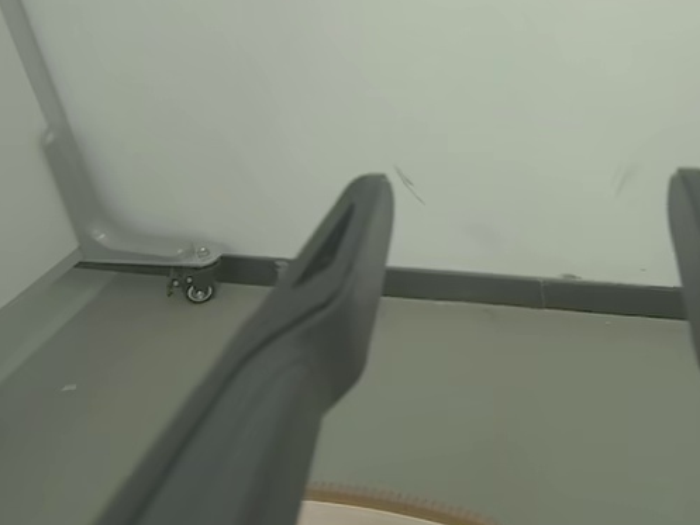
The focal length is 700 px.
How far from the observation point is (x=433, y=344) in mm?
891

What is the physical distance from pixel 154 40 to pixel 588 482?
0.735m

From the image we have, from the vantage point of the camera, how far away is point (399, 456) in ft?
2.498

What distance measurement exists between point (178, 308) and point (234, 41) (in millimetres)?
400

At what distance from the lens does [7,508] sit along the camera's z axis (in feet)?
2.721

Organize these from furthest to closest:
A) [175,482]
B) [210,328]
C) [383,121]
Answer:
[210,328]
[383,121]
[175,482]

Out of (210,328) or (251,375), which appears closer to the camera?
(251,375)

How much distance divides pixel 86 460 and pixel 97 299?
32.5 cm

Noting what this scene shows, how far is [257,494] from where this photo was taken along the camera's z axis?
7.3 centimetres

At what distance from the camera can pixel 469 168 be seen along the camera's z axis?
32.65 inches

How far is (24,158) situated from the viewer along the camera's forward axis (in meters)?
1.020

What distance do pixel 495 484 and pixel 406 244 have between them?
0.347m

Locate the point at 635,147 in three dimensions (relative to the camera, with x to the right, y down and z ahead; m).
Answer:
(0.313, -0.128, 0.721)

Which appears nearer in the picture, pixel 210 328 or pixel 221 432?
pixel 221 432

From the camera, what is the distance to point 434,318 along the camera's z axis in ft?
3.057

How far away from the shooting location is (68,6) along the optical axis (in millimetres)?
952

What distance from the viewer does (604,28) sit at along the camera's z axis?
66.5cm

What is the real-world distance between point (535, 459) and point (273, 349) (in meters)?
0.691

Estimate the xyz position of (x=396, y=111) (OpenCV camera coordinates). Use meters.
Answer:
(0.056, -0.181, 0.829)

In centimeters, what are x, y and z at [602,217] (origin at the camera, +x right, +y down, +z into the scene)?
(29.8, -5.3, 78.9)

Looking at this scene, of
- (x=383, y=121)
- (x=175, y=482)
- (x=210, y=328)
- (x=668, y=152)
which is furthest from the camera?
(x=210, y=328)

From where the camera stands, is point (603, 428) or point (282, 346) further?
point (603, 428)

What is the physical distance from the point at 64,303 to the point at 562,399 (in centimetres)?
72.5
